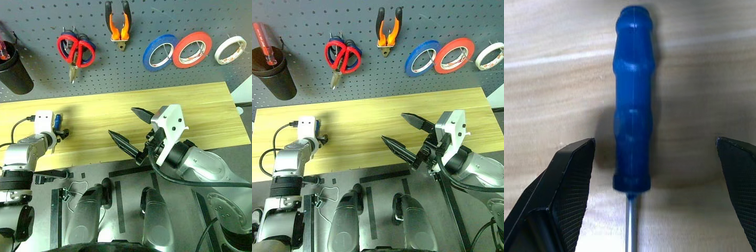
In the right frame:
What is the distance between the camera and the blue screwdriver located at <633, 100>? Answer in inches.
3.8 in.
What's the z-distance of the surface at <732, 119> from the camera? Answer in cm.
10.4 cm.
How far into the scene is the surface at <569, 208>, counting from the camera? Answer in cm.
7.0 cm.
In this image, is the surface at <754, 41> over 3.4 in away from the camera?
Yes.
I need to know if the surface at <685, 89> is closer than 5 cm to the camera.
No.
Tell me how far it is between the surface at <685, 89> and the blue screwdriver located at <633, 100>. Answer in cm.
3.1 cm.
